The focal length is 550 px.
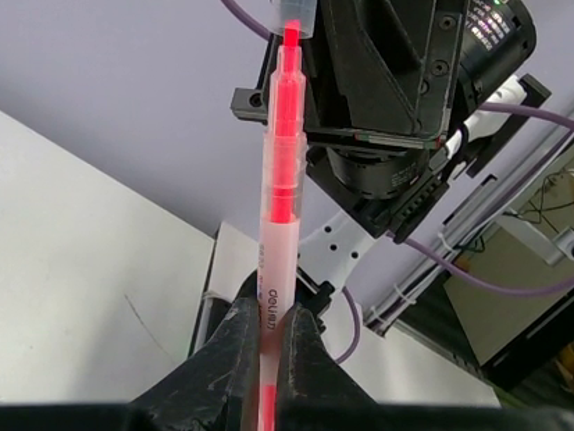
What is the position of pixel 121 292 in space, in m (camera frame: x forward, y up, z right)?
(0.584, -0.083, -0.177)

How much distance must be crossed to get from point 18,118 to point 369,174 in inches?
25.15

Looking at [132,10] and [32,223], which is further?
[132,10]

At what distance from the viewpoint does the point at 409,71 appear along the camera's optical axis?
7.30 inches

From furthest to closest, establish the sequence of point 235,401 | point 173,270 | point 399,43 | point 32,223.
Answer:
point 173,270
point 32,223
point 399,43
point 235,401

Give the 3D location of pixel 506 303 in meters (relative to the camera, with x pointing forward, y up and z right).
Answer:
(3.502, -0.578, 1.435)

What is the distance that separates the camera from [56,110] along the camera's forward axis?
75.6 centimetres

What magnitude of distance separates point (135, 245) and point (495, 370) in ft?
10.676

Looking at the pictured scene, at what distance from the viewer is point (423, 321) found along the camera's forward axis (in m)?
3.392

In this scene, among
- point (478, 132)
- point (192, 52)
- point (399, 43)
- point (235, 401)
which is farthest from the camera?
point (192, 52)

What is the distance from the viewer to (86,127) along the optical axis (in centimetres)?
76.7

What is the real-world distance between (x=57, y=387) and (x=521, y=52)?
41.6 cm

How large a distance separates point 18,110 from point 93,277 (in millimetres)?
318

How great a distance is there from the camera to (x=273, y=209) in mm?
132

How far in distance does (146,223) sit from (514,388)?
342.9cm

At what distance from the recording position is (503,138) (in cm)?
53.3

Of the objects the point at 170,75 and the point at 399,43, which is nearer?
the point at 399,43

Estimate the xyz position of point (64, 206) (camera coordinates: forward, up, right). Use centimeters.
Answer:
(64.1, 1.0, -25.9)

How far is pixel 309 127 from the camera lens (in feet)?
0.629

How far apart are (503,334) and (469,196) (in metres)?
2.943

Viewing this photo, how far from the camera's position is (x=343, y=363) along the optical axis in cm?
74.5

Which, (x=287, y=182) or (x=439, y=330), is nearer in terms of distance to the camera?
(x=287, y=182)

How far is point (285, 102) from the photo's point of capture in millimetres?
125
